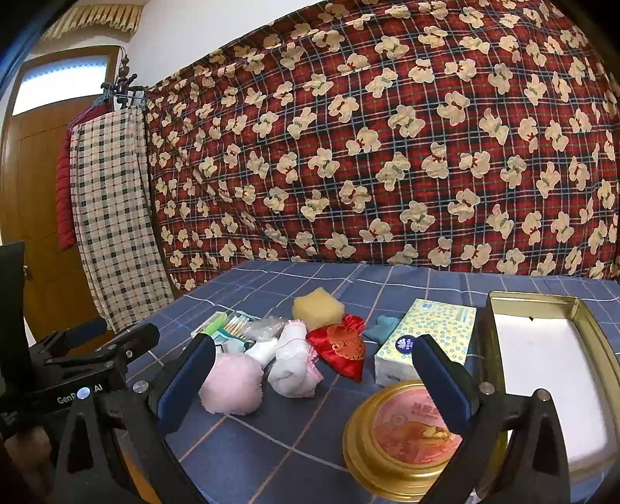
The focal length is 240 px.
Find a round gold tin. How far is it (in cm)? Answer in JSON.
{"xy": [397, 440], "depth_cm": 13.0}
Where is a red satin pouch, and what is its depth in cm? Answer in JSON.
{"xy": [339, 343], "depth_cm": 26.9}
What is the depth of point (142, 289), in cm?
85.2
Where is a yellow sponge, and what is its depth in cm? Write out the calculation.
Position in the image: (317, 308)
Endpoints: (292, 315), (340, 302)
Apparent size = sqrt((340 - 292)^2 + (315 - 302)^2) = 50 px
Physical size: about 7.6 cm
Depth = focal length * physical size / apparent size = 240 * 7.6 / 50 = 36.5 cm
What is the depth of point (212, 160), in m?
0.640
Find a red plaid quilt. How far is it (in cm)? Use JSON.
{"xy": [448, 133], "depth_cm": 36.4}
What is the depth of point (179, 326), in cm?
40.3
